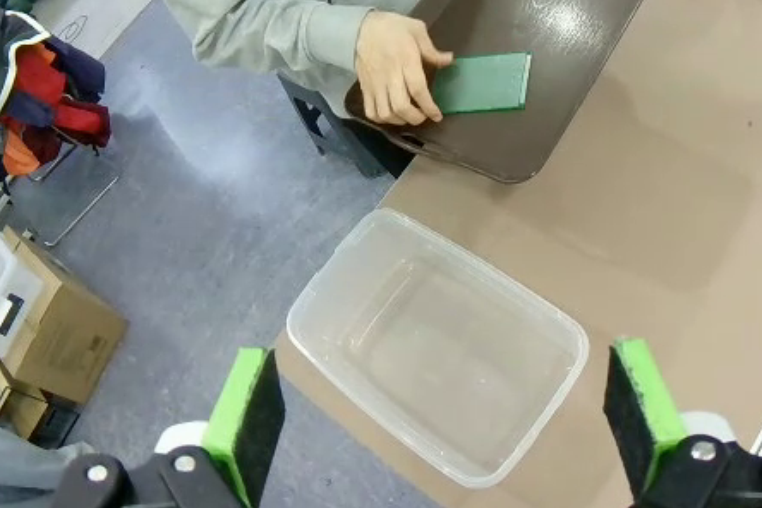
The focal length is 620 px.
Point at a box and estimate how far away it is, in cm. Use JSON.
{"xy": [443, 347], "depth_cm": 75.8}
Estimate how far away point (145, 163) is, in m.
2.454
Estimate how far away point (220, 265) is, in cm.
205.1
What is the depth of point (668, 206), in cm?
76.3
